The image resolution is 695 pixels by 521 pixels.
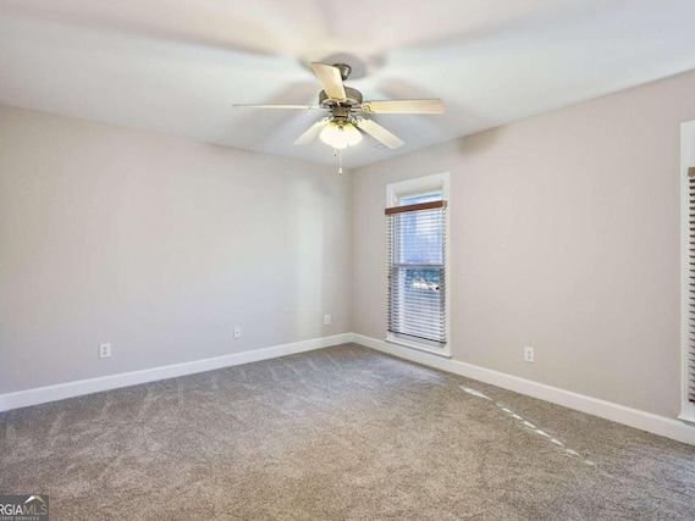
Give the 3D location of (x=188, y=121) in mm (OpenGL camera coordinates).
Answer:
(-1415, 1245, -3443)

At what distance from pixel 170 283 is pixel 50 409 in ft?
4.46

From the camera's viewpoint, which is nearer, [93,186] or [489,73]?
[489,73]

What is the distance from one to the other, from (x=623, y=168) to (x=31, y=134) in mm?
4643

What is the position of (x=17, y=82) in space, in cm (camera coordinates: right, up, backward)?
(-228, 124, -272)

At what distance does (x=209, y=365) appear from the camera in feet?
13.5

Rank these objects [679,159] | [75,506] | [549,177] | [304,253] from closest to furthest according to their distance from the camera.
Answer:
[75,506] < [679,159] < [549,177] < [304,253]

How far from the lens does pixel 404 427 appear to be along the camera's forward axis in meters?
2.69

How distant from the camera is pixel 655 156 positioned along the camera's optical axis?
8.26ft

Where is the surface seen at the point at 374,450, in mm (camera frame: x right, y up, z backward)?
(172, -1200, -2382)

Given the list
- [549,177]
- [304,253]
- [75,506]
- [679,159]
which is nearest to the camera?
[75,506]

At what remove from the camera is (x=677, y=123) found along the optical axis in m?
2.43

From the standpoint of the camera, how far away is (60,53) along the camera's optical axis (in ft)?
7.66

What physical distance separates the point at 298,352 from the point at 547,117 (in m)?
3.65

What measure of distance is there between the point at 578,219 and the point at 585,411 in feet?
4.94

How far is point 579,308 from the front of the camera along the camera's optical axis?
2942 millimetres

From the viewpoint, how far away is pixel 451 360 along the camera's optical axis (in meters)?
3.93

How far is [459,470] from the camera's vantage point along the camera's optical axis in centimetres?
214

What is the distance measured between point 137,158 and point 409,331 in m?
3.38

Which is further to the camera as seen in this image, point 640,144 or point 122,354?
point 122,354

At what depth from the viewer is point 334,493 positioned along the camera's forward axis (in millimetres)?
1969

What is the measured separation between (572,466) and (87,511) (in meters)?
2.56

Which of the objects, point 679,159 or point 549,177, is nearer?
point 679,159
